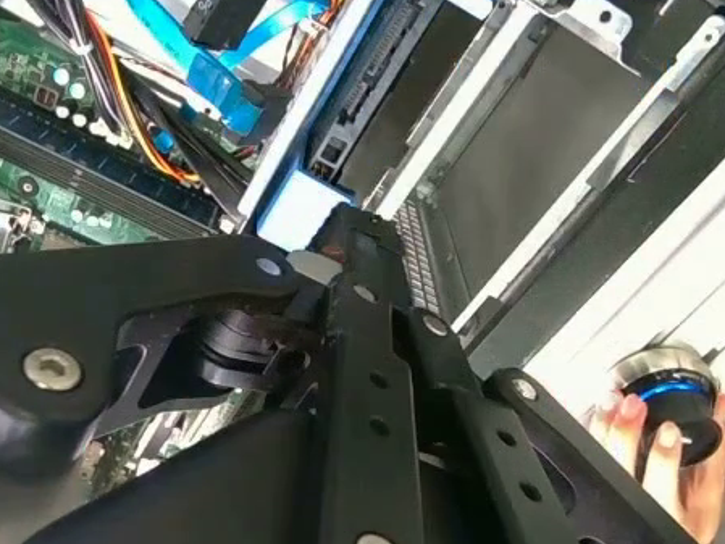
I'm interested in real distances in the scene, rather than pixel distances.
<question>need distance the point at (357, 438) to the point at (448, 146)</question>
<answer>0.292 meters</answer>
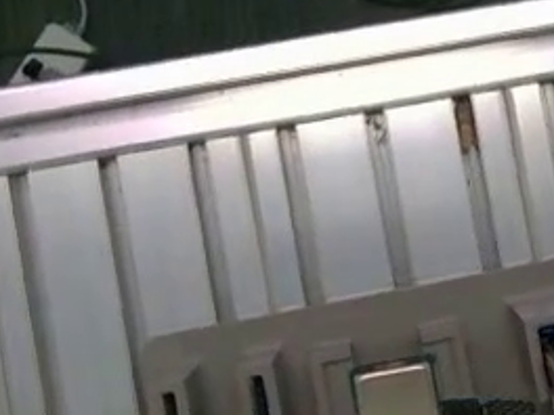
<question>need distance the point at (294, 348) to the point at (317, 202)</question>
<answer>0.064 meters</answer>
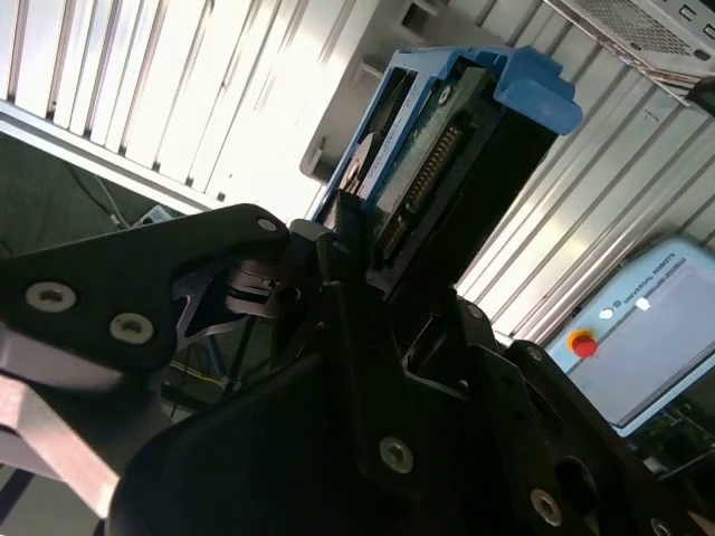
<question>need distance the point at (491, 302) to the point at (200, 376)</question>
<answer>1.425 meters</answer>
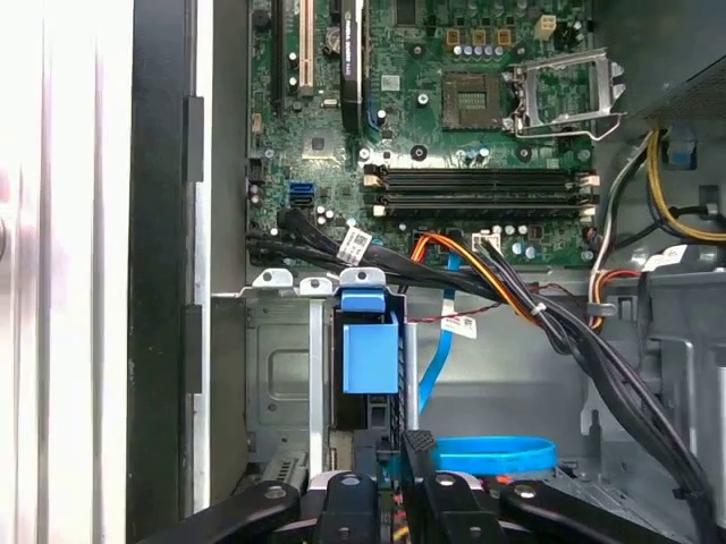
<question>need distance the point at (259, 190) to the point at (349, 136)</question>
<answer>0.074 meters</answer>
